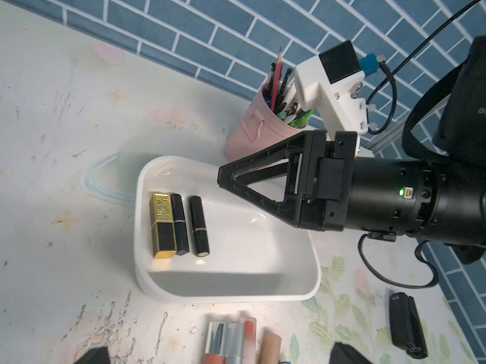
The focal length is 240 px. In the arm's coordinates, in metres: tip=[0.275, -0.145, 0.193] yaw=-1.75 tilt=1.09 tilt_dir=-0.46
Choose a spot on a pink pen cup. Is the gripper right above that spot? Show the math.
Pink pen cup: at (260, 129)
Going straight down, the gripper lands at: (128, 363)
Error right in the image ~ 0.123 m
Error up in the image ~ 0.291 m
Image right, in the arm's axes = (cos(yaw), sin(yaw)) = (cos(-1.75), sin(-1.75)) = (-0.178, -0.984)
Image up, in the arm's axes = (-sin(yaw), cos(yaw)) = (0.984, -0.178)
Move = error right * image right + error up * image up = 0.123 * (-0.178, -0.984) + 0.291 * (0.984, -0.178) = (0.264, -0.173) m
Target = tip + move = (0.275, -0.145) + (0.264, -0.173) = (0.539, -0.318) m
Distance to move = sqrt(0.264**2 + (-0.173)**2) = 0.316 m
Lined up (within 0.02 m)? 0.316 >= 0.02, so no
